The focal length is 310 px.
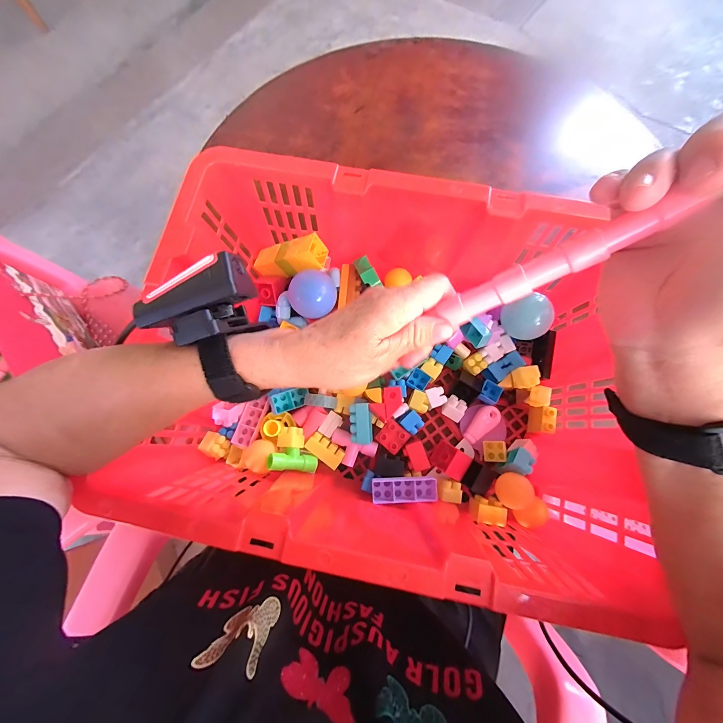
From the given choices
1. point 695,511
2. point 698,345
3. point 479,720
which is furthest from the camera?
point 479,720

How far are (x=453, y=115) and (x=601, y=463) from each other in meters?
0.593

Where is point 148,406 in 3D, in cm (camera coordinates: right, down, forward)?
(-13.6, 2.9, 19.6)

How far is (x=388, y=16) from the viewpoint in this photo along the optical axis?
1.285 m

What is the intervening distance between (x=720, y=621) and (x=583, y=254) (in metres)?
0.217

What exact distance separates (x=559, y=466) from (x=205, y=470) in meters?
0.401

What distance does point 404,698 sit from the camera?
20.2 cm

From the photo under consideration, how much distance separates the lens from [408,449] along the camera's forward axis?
1.180ft

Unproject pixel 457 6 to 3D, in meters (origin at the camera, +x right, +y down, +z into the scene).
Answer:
(0.413, -1.525, 1.319)

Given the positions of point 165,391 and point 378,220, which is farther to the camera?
point 378,220

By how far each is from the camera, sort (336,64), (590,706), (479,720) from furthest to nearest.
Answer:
(336,64), (590,706), (479,720)

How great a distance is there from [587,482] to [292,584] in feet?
1.019

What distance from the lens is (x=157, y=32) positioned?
1275 millimetres

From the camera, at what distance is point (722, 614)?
0.552 ft

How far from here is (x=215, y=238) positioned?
335 mm

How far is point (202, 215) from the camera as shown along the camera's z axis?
315 mm

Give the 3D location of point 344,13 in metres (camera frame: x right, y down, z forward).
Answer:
(-0.071, -1.430, 1.261)

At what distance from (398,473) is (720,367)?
0.916ft

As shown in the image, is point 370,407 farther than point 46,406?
Yes

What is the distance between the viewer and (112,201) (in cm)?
112.9

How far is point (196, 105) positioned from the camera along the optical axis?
1195 mm

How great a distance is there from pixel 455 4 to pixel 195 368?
1969 mm

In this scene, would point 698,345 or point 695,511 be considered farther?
point 695,511
